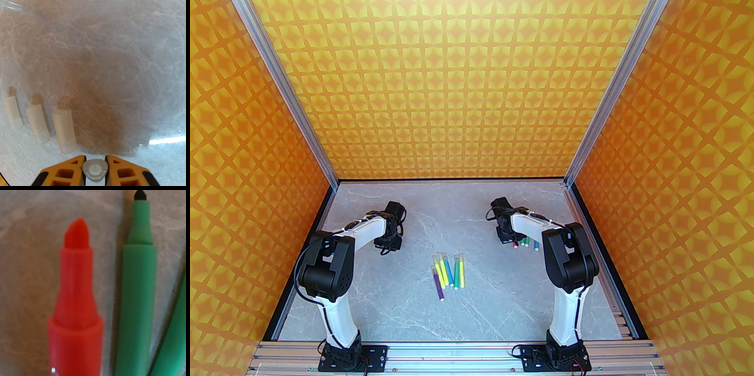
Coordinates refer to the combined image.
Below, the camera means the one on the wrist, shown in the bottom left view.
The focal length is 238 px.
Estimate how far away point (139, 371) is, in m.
0.099
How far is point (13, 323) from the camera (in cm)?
9.1
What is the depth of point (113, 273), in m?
0.103
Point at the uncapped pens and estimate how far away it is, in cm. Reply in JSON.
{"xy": [137, 311], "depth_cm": 9.7}
